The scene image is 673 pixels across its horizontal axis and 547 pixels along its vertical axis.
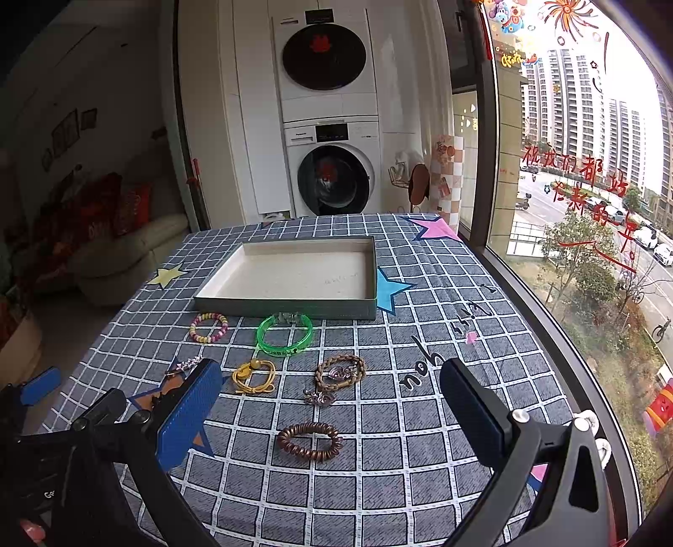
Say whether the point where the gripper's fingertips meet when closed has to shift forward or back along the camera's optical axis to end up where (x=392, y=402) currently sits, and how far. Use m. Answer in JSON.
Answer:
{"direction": "forward", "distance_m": 0.116}

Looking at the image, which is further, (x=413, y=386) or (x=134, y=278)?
(x=134, y=278)

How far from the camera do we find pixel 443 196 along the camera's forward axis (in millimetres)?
1131

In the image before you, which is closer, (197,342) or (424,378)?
(424,378)

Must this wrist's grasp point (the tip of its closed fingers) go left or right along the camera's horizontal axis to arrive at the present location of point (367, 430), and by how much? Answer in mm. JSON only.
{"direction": "right", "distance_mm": 36}

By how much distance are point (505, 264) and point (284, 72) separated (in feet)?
5.490

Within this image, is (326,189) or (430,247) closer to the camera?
(430,247)

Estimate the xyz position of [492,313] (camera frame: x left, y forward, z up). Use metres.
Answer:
(-0.245, 0.333, -0.039)

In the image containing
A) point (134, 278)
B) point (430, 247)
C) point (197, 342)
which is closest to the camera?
point (197, 342)

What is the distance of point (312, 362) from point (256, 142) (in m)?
1.594

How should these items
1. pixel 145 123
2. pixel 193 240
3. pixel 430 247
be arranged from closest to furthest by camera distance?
pixel 430 247
pixel 193 240
pixel 145 123

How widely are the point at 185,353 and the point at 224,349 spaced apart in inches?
2.60

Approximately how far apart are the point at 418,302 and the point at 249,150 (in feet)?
5.155

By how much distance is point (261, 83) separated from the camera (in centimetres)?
120.2

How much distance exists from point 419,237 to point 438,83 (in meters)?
1.185

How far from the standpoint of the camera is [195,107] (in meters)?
1.025

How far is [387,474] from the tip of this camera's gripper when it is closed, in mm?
151

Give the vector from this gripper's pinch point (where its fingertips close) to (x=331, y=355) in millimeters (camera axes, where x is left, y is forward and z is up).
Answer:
(-2, 181, -47)

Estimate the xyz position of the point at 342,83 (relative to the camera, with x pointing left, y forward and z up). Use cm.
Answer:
(-7.7, 119.6, 122.4)

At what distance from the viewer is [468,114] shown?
44.34 inches

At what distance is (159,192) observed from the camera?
1.451m

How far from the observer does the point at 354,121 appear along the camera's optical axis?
134.2 centimetres

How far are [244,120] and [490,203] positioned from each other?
1547mm

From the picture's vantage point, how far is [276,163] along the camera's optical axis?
1522 mm

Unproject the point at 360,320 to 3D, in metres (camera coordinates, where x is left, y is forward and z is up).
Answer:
(-0.043, 0.358, -0.047)

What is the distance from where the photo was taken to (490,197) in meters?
1.103

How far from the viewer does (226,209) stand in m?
1.355
